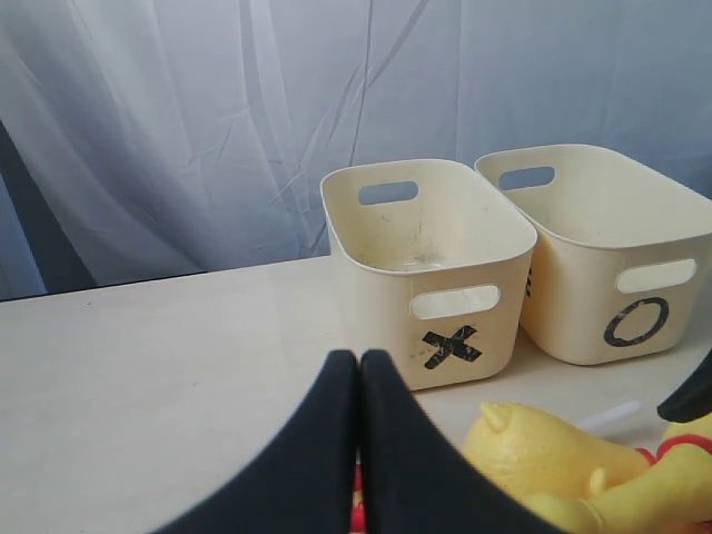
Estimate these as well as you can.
- Out of the point at 187,157 and the point at 535,477, which one is the farther away?
- the point at 187,157
- If you measured from the camera, would the point at 328,498 or the point at 316,106 be closer?
- the point at 328,498
- For the point at 485,215 and the point at 700,115, which is farther from the camera?
- the point at 700,115
- Using depth, how far is the point at 700,115 from the point at 187,157?
- 0.818 meters
- How far into the scene is the point at 431,213, counting from the camera?
- 0.683 meters
